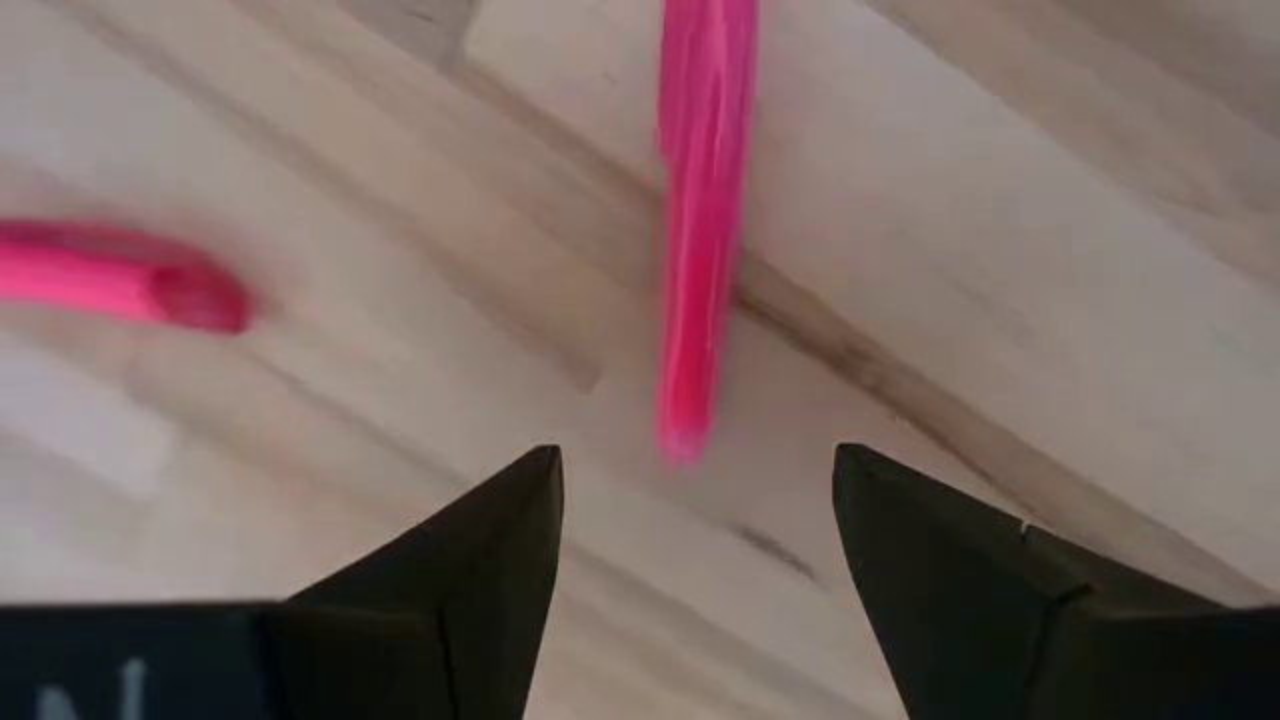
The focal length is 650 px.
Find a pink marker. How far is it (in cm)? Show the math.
Pixel: (91, 269)
Edges: (118, 314), (131, 231)
Span in the image = sqrt((131 - 118)^2 + (314 - 231)^2) = 84 px
True span: about 1.7 cm
Depth = focal length * true span / span in the image = 650 * 1.7 / 84 = 13.2 cm
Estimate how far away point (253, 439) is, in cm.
14.1
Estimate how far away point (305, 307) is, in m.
0.13
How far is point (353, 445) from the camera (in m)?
0.14
